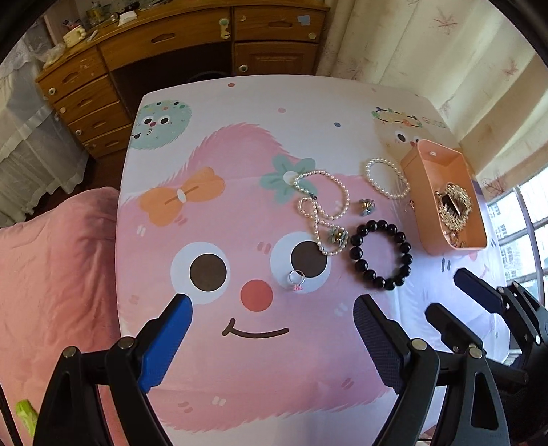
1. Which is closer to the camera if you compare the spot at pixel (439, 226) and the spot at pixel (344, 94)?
spot at pixel (439, 226)
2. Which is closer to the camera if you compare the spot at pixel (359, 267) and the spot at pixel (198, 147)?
spot at pixel (359, 267)
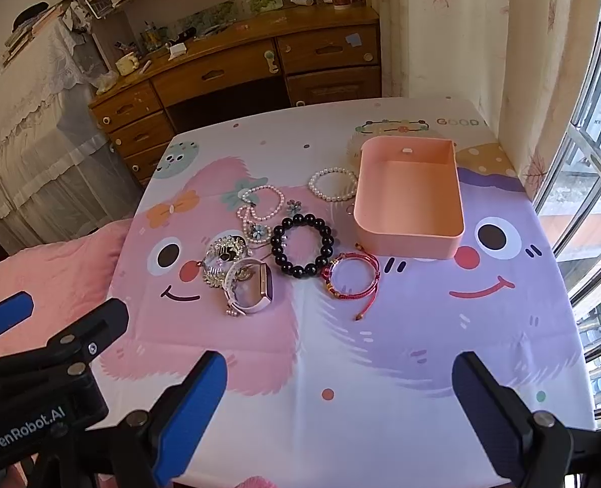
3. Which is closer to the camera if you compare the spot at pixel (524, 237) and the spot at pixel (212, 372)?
spot at pixel (212, 372)
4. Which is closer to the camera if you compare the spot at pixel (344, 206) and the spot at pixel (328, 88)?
spot at pixel (344, 206)
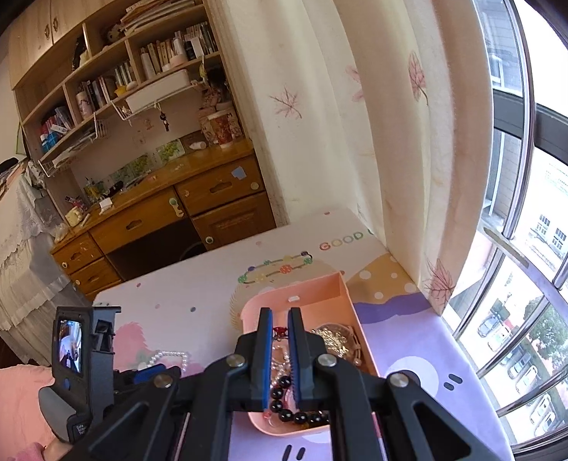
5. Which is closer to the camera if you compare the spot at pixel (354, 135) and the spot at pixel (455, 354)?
spot at pixel (455, 354)
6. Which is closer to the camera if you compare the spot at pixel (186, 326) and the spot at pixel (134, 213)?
spot at pixel (186, 326)
